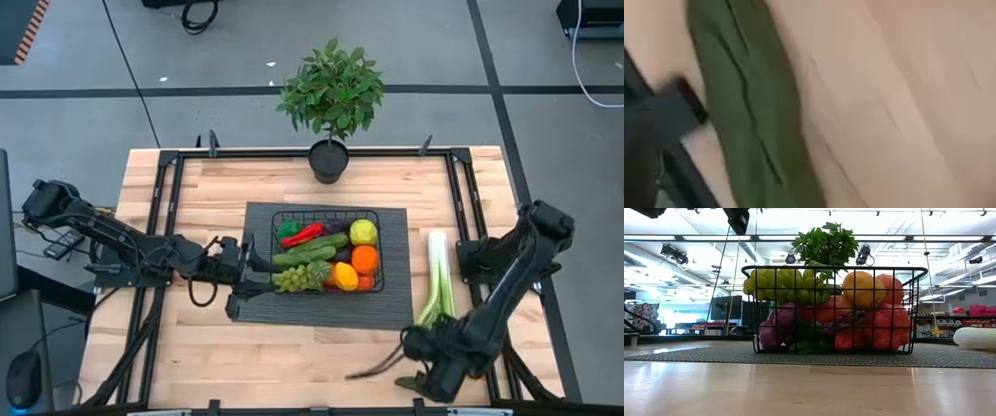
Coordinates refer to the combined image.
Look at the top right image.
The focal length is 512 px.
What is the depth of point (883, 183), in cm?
22.4
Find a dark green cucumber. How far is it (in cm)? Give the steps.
Position in the image: (755, 126)
Endpoints: (708, 119), (799, 97)
Size in the image = sqrt((799 - 708)^2 + (119 - 97)^2) = 94 px
Physical size ≈ 3.7 cm
Distance = focal length * physical size / size in the image = 512 * 3.7 / 94 = 20.2 cm
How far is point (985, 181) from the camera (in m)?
0.22
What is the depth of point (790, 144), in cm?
20.7
